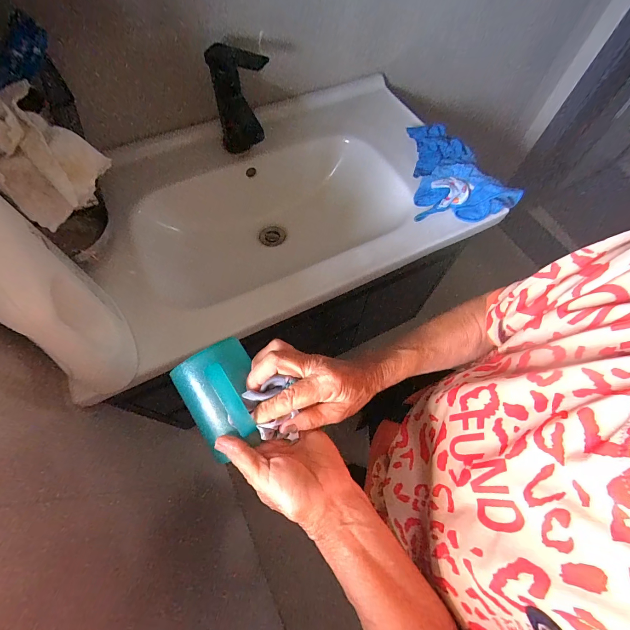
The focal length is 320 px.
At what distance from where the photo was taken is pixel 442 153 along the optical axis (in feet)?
2.02

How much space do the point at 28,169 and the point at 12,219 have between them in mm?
89

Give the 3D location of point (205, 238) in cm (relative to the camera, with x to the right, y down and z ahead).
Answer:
(-23.0, -16.1, 66.6)

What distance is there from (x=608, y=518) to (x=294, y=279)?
0.44m

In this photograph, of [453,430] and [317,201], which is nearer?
[453,430]

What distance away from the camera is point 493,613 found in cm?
22.2

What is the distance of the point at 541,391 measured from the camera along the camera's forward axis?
0.750ft

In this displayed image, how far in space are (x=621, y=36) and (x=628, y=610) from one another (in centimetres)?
140.0

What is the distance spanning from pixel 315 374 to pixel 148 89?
0.61m

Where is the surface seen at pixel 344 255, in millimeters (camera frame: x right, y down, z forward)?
(52, -104, 555)

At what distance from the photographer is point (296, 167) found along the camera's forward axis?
70.4 centimetres

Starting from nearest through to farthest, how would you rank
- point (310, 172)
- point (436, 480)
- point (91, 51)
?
point (436, 480) → point (91, 51) → point (310, 172)

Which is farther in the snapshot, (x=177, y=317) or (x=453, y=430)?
(x=177, y=317)

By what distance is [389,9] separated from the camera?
53.2 cm

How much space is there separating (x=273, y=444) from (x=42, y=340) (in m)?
0.26

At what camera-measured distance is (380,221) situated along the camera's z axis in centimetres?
71.9

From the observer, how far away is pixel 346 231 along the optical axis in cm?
76.2

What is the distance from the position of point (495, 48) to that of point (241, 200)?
76.2 cm

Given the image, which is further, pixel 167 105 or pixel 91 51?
pixel 167 105

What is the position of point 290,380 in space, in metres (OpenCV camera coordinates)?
(-0.022, 0.060, 0.288)

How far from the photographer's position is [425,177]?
0.61m

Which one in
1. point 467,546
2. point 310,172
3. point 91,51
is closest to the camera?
point 467,546

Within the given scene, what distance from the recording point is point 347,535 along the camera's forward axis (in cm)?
24.1
